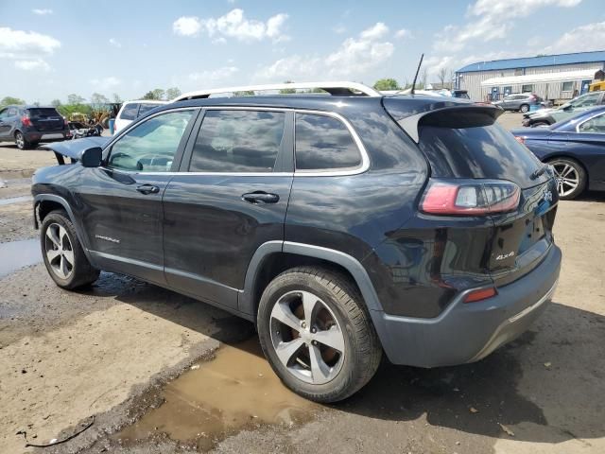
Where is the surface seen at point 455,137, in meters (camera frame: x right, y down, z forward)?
(0.82, -0.48, 2.60)

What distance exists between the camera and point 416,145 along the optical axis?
98.0 inches

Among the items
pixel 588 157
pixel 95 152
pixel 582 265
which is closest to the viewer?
pixel 95 152

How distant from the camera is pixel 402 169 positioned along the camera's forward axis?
8.09 ft

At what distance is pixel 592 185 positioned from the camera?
777 cm

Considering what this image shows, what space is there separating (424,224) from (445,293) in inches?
13.8

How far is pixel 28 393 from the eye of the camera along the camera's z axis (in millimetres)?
3002

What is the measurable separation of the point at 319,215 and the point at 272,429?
3.97ft

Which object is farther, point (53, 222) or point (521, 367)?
point (53, 222)

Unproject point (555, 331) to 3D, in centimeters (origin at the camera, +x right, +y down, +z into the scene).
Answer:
(192, 79, 366)

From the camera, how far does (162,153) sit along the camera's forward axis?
3.68 metres

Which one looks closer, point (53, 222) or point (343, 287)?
point (343, 287)

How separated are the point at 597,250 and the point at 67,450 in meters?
5.58

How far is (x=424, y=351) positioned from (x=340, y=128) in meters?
1.29

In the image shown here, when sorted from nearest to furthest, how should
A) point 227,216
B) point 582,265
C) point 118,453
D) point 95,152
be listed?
point 118,453, point 227,216, point 95,152, point 582,265

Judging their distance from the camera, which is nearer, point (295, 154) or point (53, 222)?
point (295, 154)

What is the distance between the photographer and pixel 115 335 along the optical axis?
3.77 metres

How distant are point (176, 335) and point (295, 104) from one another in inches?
79.6

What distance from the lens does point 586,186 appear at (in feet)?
25.6

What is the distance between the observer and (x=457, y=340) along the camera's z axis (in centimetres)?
238

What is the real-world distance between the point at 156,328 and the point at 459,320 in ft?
8.24

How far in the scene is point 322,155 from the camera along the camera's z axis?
2.75m

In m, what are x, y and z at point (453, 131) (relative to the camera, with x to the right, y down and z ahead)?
(0.82, -0.52, 2.63)
